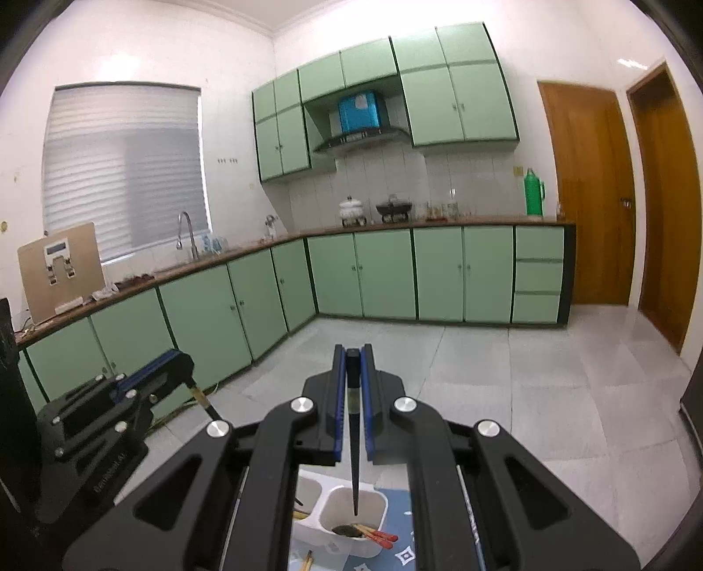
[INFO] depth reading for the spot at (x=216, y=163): 199 cm.
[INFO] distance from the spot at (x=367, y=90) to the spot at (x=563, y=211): 185 cm.
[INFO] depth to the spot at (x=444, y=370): 145 cm.
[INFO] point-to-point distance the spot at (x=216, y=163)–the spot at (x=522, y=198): 266 cm.
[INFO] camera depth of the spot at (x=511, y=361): 138 cm.
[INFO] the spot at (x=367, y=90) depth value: 184 cm.
